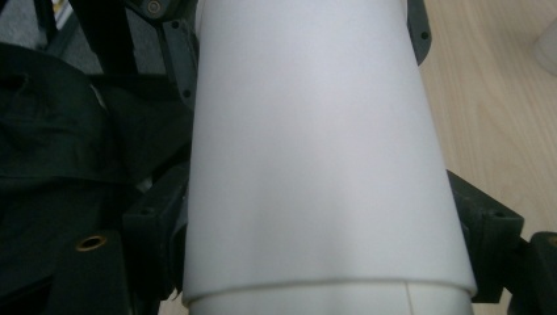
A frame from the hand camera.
* **distance camera to the spot at pixel (486,37) (inches):** 11.5
* **the spot at pixel (443,43) vs the spot at pixel (351,46) nearer:** spot at pixel (351,46)
* **nearer to lens (the spot at pixel (325,238) / the spot at pixel (474,130)):** spot at pixel (325,238)
